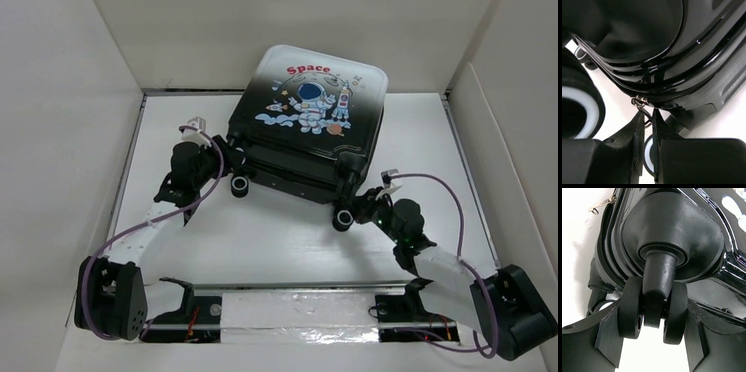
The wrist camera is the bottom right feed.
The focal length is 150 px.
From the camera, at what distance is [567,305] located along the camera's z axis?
24.7cm

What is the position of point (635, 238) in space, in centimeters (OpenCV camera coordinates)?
(-1.5, -3.5, 12.6)

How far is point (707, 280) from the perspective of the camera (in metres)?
0.156

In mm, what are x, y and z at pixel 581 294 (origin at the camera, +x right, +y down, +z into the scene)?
(-126, 26, 263)

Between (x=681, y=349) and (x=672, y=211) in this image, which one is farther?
(x=681, y=349)

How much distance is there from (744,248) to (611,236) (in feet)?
0.464

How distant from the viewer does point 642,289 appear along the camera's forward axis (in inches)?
4.63

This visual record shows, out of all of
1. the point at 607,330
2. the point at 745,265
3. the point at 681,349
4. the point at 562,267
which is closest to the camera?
the point at 607,330

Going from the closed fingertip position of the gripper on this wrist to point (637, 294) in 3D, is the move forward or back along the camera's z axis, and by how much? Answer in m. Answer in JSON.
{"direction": "back", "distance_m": 0.037}

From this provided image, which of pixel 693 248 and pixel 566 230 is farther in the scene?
pixel 566 230

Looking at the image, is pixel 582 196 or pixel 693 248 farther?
pixel 582 196

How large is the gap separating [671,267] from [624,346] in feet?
0.760

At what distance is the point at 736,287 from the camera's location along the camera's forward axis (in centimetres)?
15.9

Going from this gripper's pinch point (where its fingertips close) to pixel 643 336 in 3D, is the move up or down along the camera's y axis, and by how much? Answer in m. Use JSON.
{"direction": "down", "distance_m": 0.099}

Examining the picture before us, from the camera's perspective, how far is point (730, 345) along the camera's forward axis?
1.87 inches

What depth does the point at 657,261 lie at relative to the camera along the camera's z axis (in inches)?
4.27

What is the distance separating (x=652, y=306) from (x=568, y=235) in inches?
9.66

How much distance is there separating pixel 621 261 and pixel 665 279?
0.070 m

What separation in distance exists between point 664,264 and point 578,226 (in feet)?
0.830

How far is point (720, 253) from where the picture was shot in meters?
0.137

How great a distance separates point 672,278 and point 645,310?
3.3 centimetres

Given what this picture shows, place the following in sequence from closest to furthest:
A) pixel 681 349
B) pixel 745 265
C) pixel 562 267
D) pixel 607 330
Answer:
pixel 607 330 < pixel 745 265 < pixel 562 267 < pixel 681 349

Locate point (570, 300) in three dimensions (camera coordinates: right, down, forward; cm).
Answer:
(-13.9, 3.4, 25.1)

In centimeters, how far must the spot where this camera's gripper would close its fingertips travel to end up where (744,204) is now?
15.9

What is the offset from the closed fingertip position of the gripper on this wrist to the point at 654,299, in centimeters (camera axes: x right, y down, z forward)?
(0.1, -0.5, -4.1)

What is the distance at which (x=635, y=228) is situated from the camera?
0.124m

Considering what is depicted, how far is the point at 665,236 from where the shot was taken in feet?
0.342
